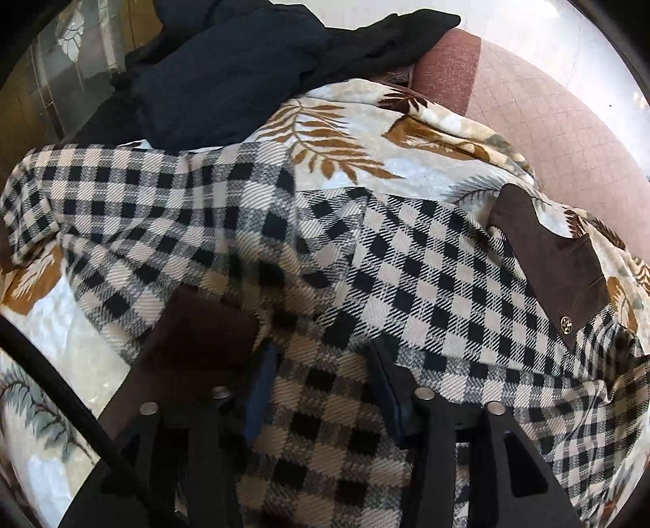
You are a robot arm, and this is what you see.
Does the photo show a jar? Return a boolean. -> False
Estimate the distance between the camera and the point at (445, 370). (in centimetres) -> Roughly 11.7 centimetres.
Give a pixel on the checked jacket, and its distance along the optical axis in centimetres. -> (365, 260), 14.7 centimetres
